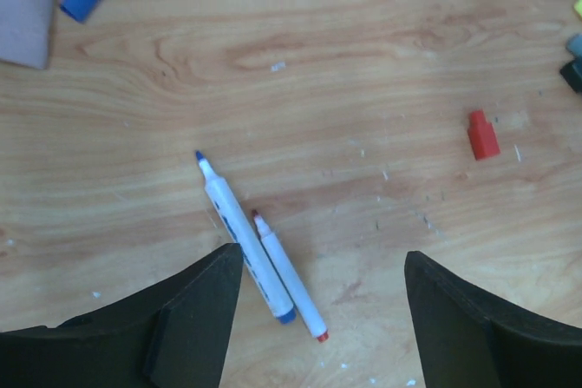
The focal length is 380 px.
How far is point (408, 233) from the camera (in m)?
0.247
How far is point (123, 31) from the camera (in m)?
0.216
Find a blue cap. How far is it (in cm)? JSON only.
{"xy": [291, 316], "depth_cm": 21.7}
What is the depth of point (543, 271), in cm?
26.8
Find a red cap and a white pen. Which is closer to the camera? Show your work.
Red cap: pixel (481, 134), depth ≈ 25.3 cm
White pen: pixel (219, 191), depth ≈ 21.2 cm
Compare the depths: 21.2 < 25.3
Closer: white pen
